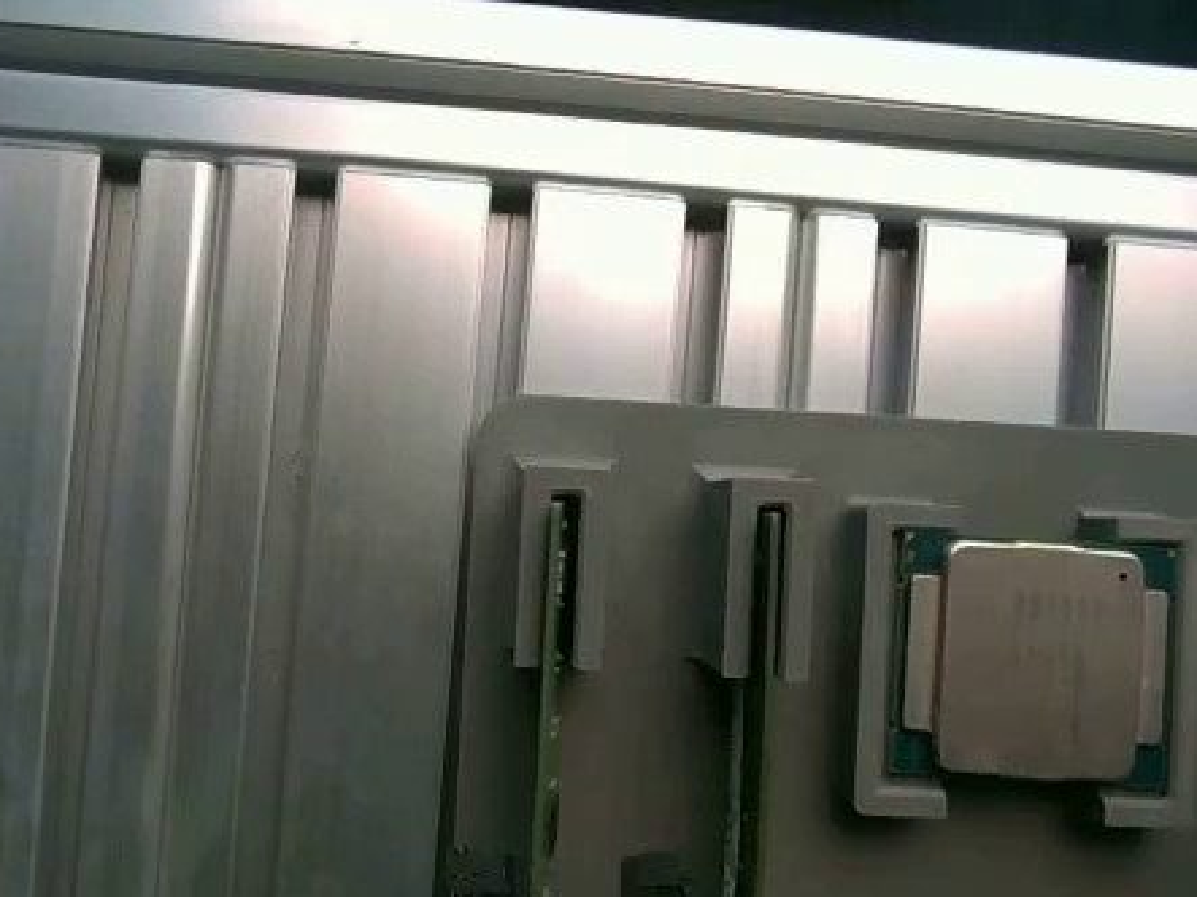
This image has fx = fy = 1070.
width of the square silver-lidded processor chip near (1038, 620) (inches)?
1.5
